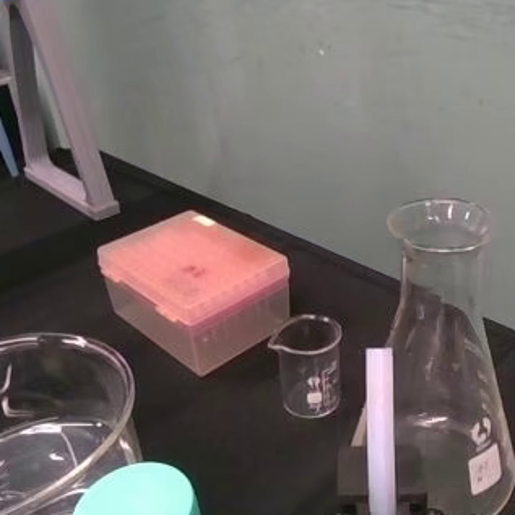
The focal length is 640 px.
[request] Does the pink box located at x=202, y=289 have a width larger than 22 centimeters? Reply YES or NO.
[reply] NO
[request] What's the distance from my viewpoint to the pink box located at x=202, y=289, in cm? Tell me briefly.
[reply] 40.8 centimeters from the camera.
